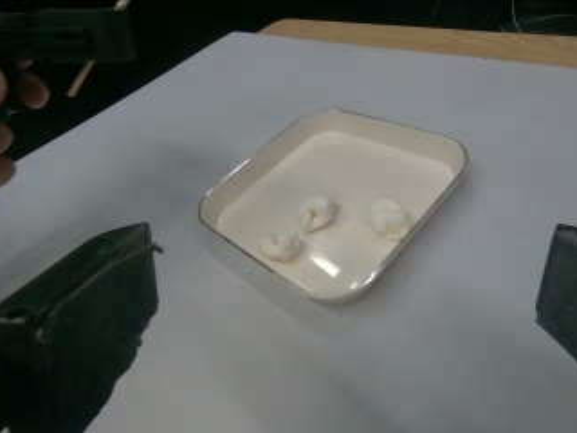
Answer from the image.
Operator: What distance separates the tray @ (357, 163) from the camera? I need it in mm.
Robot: 299 mm
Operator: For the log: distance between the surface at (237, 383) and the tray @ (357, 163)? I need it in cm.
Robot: 17.8 cm
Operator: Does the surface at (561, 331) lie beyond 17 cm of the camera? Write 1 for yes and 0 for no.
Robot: 0
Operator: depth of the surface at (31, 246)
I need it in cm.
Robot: 34.7 cm
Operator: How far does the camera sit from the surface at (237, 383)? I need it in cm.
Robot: 20.4 cm
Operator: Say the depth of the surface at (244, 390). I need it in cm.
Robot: 20.0 cm
